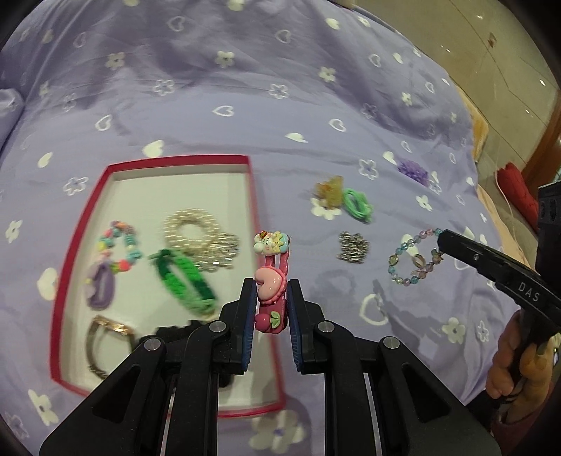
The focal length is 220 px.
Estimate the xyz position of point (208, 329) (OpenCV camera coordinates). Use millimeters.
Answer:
(-25, 39, 78)

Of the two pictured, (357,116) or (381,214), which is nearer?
(381,214)

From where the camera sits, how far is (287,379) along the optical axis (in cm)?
15.0

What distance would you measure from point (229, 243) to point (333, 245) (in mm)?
122

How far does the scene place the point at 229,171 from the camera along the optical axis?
29.2 centimetres

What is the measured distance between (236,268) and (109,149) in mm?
301

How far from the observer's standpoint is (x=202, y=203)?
25.4 cm

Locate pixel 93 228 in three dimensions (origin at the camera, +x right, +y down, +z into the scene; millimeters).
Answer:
(-218, -3, 200)

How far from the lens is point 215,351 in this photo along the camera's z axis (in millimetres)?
71

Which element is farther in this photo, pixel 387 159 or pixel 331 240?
pixel 387 159

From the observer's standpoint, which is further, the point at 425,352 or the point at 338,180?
the point at 338,180

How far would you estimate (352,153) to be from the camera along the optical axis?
0.37 metres

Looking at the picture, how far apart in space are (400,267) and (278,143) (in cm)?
26.6

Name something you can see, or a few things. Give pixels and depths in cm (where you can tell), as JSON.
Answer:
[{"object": "green hair tie", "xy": [357, 205]}, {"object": "metal bangle", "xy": [105, 333]}, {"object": "pink hair clip", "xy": [271, 280], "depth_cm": 11.5}, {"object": "red-rimmed white tray", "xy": [250, 195], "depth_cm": 25.0}, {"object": "silver chain", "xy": [353, 247]}, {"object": "pearl bracelet", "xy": [191, 223]}]

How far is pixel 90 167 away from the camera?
0.24m

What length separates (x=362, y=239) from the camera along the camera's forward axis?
0.863 ft

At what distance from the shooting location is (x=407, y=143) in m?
0.50

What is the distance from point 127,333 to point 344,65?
2.065 ft
